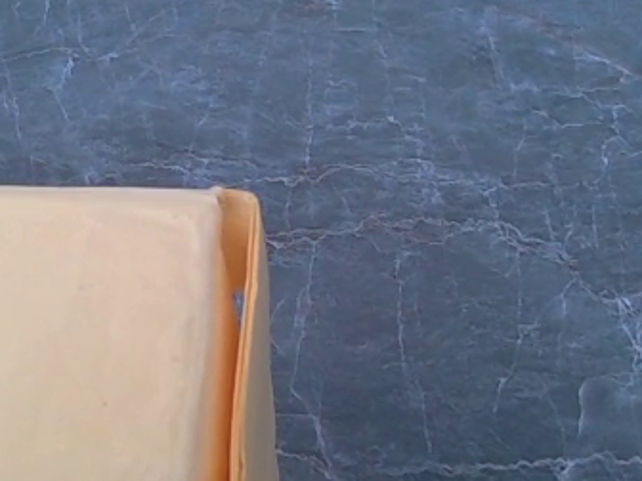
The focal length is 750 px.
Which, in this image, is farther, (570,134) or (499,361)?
(570,134)

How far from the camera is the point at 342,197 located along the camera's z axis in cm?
20.1

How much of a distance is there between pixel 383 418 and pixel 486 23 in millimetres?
126

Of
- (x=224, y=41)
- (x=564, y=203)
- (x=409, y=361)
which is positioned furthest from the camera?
(x=224, y=41)

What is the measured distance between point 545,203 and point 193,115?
0.10 meters

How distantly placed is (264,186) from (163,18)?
0.238 ft

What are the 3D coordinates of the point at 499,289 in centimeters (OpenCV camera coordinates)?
(4.3, 1.2, 18.8)

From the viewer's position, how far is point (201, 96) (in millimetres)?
220

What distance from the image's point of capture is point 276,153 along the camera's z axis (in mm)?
209

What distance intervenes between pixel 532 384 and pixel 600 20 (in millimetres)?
118

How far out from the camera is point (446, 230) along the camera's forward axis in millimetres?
196

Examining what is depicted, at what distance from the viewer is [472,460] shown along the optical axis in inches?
6.54

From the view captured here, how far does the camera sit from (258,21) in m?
0.23

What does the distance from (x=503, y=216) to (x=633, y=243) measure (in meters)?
0.03

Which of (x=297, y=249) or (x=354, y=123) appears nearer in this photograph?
(x=297, y=249)

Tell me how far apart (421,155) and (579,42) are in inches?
2.42

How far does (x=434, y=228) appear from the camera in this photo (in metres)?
0.20

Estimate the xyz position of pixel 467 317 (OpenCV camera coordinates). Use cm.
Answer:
(3.5, 1.9, 18.4)

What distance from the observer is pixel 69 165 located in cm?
20.7

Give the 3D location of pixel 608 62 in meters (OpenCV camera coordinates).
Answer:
(0.081, -0.050, 0.225)

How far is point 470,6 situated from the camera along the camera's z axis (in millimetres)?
236

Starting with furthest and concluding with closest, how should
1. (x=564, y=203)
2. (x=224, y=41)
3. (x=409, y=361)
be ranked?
1. (x=224, y=41)
2. (x=564, y=203)
3. (x=409, y=361)
